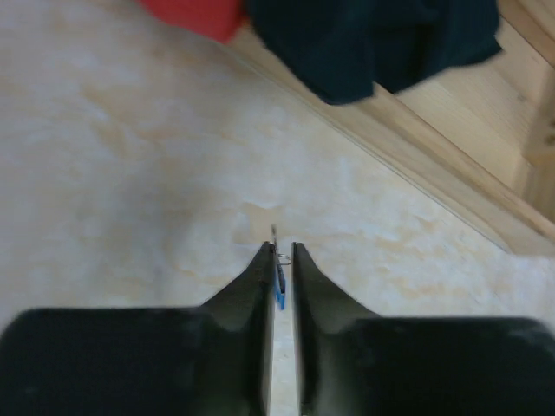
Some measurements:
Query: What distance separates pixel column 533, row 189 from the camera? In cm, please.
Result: approximately 32.5 cm
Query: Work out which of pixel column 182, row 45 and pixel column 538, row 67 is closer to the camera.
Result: pixel column 182, row 45
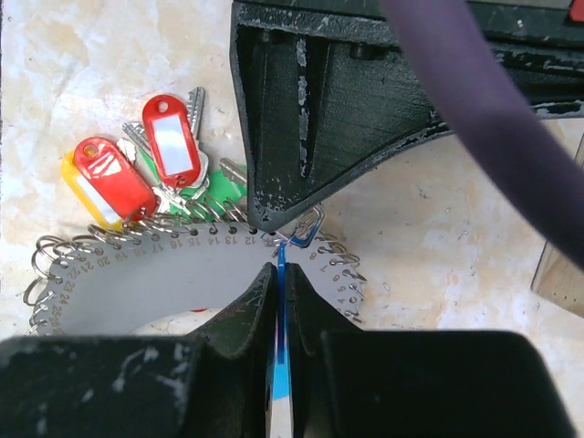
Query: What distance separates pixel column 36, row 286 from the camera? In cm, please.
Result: approximately 19.6 cm
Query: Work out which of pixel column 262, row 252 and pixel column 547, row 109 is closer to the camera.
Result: pixel column 547, row 109
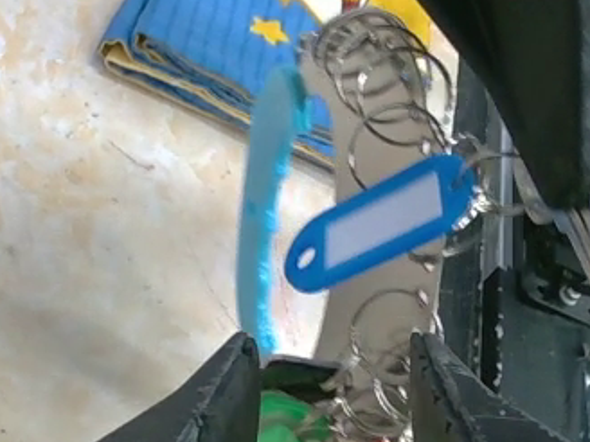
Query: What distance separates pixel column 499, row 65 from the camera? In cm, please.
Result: approximately 12.7 cm
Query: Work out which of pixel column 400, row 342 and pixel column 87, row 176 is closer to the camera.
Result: pixel column 400, row 342
